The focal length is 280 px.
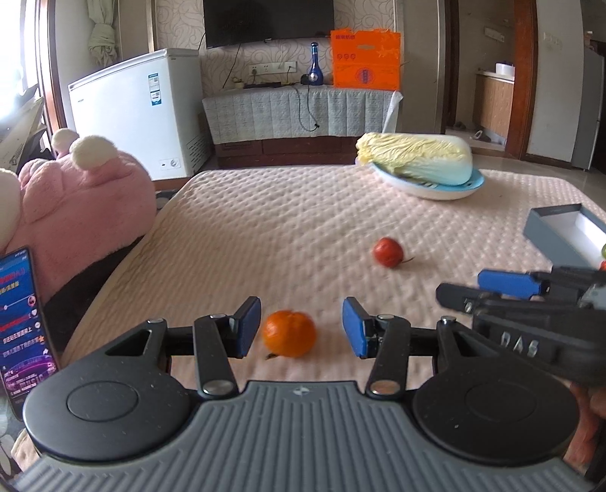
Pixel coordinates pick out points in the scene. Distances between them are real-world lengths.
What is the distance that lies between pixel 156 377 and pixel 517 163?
2.915 m

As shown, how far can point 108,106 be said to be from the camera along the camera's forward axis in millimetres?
1317

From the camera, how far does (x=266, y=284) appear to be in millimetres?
273

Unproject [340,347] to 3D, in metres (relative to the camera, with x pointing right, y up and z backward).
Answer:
(0.030, -0.087, -0.209)

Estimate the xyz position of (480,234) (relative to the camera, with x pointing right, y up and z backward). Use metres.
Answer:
(0.237, 0.004, -0.324)

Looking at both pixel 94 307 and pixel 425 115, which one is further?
pixel 425 115

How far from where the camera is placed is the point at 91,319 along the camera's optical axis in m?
0.224

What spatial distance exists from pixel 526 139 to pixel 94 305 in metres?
3.079

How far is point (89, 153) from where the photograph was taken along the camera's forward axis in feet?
0.789

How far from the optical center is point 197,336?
8.4 cm

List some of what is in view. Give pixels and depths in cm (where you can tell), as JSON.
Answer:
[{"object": "lit phone", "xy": [23, 326]}, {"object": "orange tangerine", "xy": [290, 333], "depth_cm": 19.1}, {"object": "small red fruit", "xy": [387, 253], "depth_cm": 27.3}, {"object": "grey box", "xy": [557, 235]}, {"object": "napa cabbage", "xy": [417, 159], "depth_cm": 41.2}, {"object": "blue plate", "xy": [436, 189]}]

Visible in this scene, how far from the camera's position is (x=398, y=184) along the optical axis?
0.397 meters

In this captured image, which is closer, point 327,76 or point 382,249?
point 382,249

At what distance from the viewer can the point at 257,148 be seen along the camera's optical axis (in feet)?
5.751

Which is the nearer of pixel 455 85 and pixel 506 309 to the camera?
pixel 506 309

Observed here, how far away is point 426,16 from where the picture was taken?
146.4cm

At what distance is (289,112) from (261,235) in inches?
58.23

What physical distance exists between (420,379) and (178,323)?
0.207m
